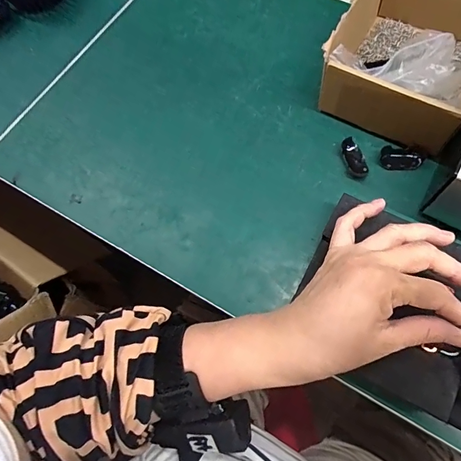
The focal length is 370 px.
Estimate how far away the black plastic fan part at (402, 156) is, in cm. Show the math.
Endpoints: (379, 156), (423, 162)
Real span ~ 4.5 cm
Span in the image = sqrt((423 - 379)**2 + (162 - 156)**2) = 44 px
Depth = focal length * real span / span in the image = 370 * 4.5 / 44 = 37.8 cm
